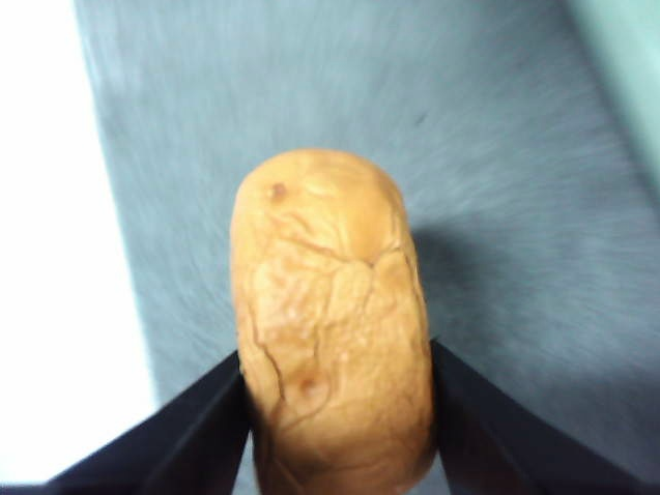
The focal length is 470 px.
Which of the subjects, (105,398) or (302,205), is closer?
(302,205)

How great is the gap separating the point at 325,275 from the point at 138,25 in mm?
201

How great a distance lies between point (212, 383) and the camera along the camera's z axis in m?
0.098

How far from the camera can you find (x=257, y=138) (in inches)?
8.41

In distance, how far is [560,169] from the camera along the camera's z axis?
0.190 meters

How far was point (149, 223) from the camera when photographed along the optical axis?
0.699 ft

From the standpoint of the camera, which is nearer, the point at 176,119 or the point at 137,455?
the point at 137,455

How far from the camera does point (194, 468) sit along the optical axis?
8.2 cm

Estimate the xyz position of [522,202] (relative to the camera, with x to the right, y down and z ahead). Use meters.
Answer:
(0.079, -0.018, 0.190)

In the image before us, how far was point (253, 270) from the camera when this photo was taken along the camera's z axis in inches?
4.11

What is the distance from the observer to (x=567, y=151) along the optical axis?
19.1 cm

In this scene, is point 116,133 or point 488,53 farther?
point 116,133

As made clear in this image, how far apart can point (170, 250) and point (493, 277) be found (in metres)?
0.139

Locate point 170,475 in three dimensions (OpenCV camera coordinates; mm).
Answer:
(-25, 36, 74)

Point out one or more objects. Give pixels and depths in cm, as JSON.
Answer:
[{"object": "cracked potato", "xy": [325, 298], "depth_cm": 10.0}]

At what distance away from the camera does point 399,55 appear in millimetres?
211

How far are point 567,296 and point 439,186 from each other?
66 mm

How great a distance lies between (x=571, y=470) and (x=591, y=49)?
0.623 feet
